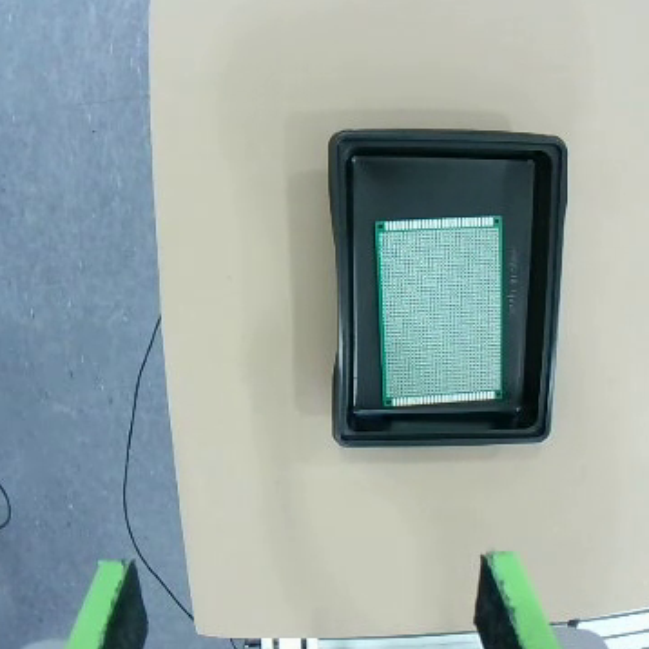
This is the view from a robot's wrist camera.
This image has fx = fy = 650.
Operator: What does the green-edged grid measure across (mm)? Roughly is fine. Don't use digits.
Robot: Seventy-nine millimetres.
Operator: How long does the green-edged grid measure from end to end (mm)? Roughly is fine. Don't use digits.
Robot: One hundred twenty millimetres.
Operator: camera to the green-edged grid distance pls
Use mm. Roughly is fine. Don't use digits.
Robot: Four hundred six millimetres.
